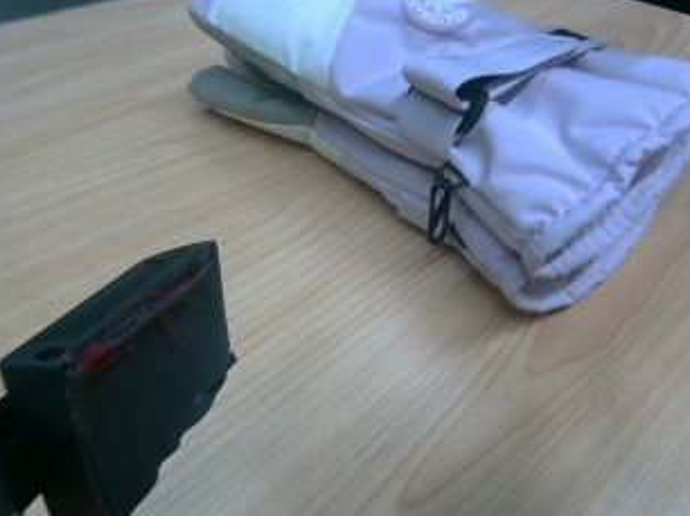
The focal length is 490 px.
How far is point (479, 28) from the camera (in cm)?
19.7
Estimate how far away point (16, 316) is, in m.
0.18
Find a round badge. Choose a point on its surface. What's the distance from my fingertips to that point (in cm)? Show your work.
Where the fingertips would meet: at (459, 278), depth ~ 11.4 cm
Round badge: at (438, 16), depth ~ 19.6 cm
Ahead = object depth - fingertip depth = 19.6 - 11.4 = 8.2 cm
Right of the fingertips ~ -0.1 cm
Down from the fingertips ~ -9.9 cm
Total distance = sqrt(ahead**2 + right**2 + down**2) = sqrt(8.2**2 + (-0.1)**2 + (-9.9)**2) = 12.9 cm
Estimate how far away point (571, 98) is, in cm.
16.3
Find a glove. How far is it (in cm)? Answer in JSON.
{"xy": [522, 131], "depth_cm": 15.6}
